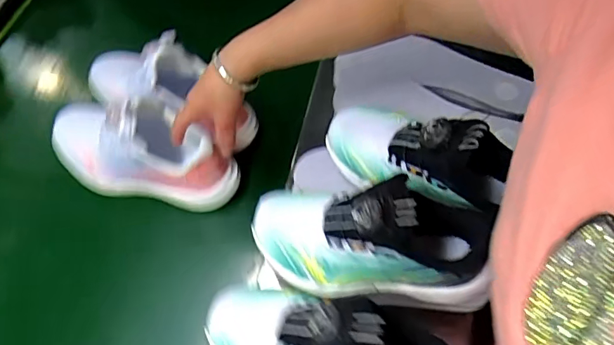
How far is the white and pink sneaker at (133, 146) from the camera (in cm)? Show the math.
Opposite edges: (51, 136), (239, 170)
Real size across the view ~ 23.9 cm
Size in the image = sqrt((239 - 51)**2 + (170 - 136)**2) = 191 px
Focal length ~ 460 px
Depth = focal length * real size / size in the image = 460 * 23.9 / 191 = 57.6 cm
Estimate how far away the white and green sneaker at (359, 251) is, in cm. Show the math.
Opposite edges: (252, 224), (488, 249)
Real size across the view ~ 20.7 cm
Size in the image = sqrt((488 - 252)**2 + (249 - 224)**2) = 237 px
Depth = focal length * real size / size in the image = 460 * 20.7 / 237 = 40.2 cm
